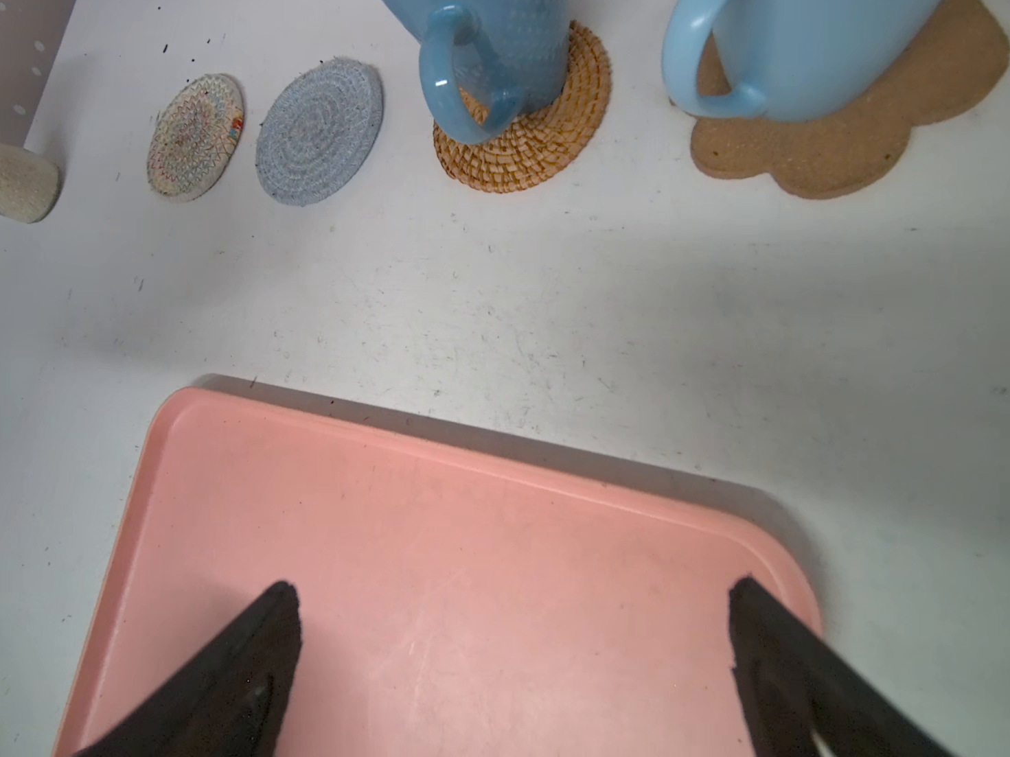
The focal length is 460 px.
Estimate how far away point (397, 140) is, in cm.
30.2
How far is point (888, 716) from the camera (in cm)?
6.2
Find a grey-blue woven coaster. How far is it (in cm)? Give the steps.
Pixel: (326, 114)
Edges: (280, 202), (357, 62)
Size in the image = √((357 - 280)² + (202 - 62)²) = 160 px
True size ≈ 10.6 cm
Depth = focal length · true size / size in the image = 460 · 10.6 / 160 = 30.5 cm
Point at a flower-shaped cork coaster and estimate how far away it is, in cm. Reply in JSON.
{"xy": [825, 158], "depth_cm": 19.9}
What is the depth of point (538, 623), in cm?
20.3
